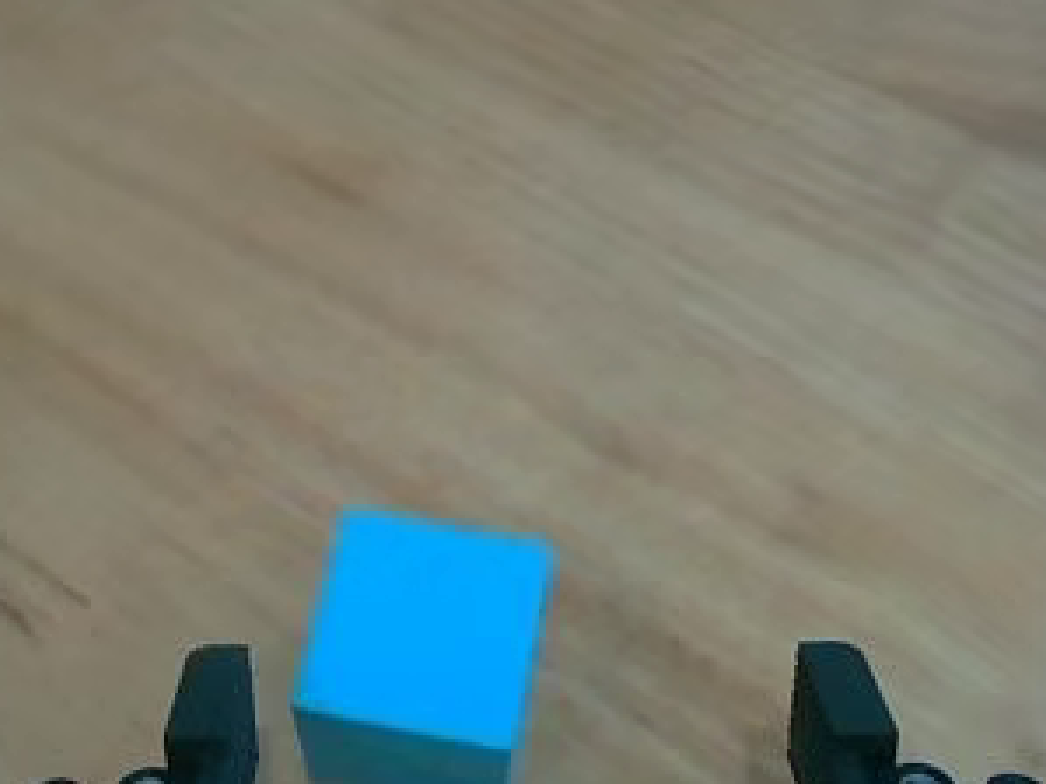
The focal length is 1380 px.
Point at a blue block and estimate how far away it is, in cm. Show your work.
Position in the image: (428, 614)
Edges: (312, 640), (528, 681)
Apparent size = √((528 − 312)² + (681 − 640)²) = 220 px
Physical size ≈ 2.9 cm
Depth = focal length × physical size ÷ apparent size = 1380 × 2.9 ÷ 220 = 18.2 cm
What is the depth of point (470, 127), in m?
0.284
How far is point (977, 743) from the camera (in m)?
0.204
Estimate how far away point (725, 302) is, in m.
0.256
